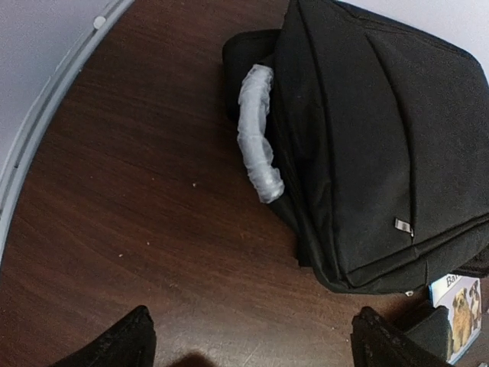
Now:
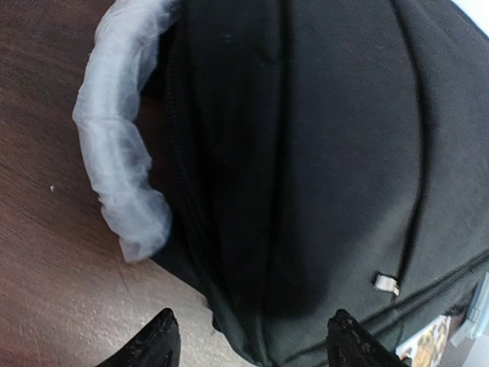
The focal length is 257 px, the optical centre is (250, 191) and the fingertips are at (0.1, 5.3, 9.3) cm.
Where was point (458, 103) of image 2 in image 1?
[426, 107]
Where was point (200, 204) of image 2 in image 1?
[294, 176]
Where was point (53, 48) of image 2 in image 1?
[180, 102]
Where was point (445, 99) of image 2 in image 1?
[415, 106]
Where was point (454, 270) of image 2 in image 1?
[458, 224]
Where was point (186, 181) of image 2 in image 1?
[286, 165]
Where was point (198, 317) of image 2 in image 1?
[289, 265]
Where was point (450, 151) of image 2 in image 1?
[426, 137]
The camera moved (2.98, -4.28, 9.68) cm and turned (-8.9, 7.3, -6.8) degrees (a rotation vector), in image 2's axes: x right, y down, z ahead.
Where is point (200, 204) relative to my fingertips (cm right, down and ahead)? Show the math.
Same point in image 1: (294, 176)
Lens distortion: small
Corrected for the turn = (294, 176) rotated by (8.9, -7.3, 6.8) degrees = (265, 139)
Disparity in x = 265 - 200 = 65 px
Pixels from centre = 265 - 250 = 15 px
Depth = (focal length × move right - pixels from centre × move ahead) / disparity = (257 × 2.98 - 15 × 9.68) / 65 = (765.86 - 145.2) / 65 = 620.66 / 65 = 9.5 cm
Right of the camera = (x - centre x) × depth / focal length = (200 - 250) × 9.5 / 257 = -1.8 cm
Down from the camera = (y - centre y) × depth / focal length = (204 - 191) × 9.5 / 257 = 0.5 cm
From the fingertips = (right, down, depth) - fingertips = (-1.8, 0.5, 9.5) - (0.1, 5.3, 9.3) = (-1.9, -4.8, 0.2) cm
Is that point where the fingertips would close? no
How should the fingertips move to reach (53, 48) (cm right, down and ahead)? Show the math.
Same point in image 1: (180, 102)
Lens distortion: too large to triangulate
Depth by eye ≈ 9.6 cm
Right of the camera ≈ -10.7 cm
Down from the camera ≈ -7.7 cm
From the fingertips = (right, down, depth) - fingertips = (-10.7, -7.7, 9.6) - (0.1, 5.3, 9.3) = (-10.8, -13.0, 0.3) cm
Is that point where the fingertips would close? no
